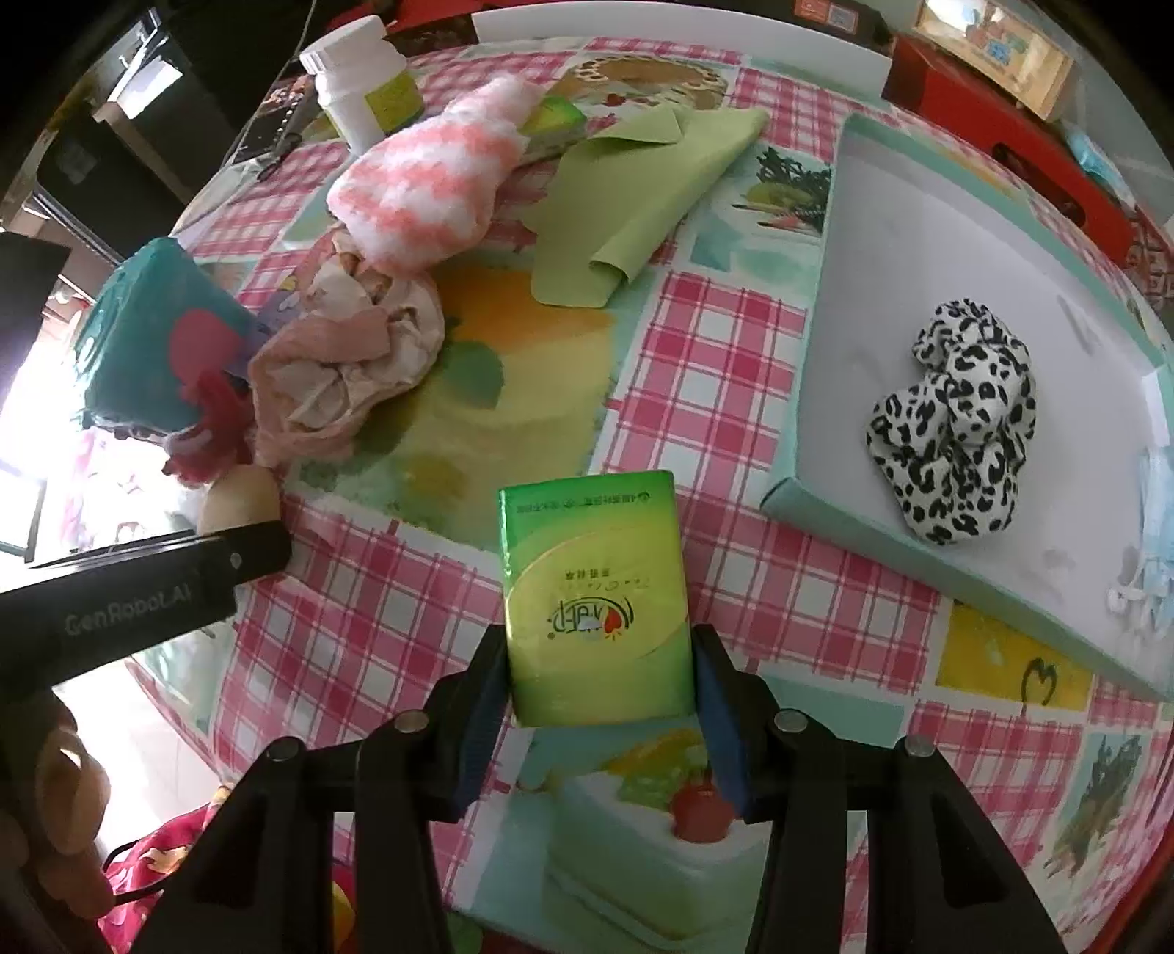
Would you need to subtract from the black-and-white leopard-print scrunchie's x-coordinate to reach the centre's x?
yes

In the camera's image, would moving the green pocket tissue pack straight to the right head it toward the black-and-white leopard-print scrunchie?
yes

